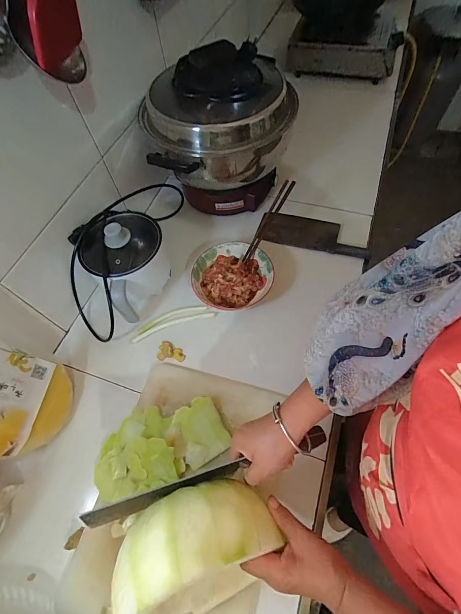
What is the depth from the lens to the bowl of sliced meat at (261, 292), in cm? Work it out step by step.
Edge pixels: (190, 276), (274, 276)
Actual span across the line of sight ≈ 18.8 cm
Span in the image = 274 - 190 = 84 px
Focal length ≈ 300 px
Distance = focal length * actual span / span in the image = 300 * 18.8 / 84 = 67.1 cm
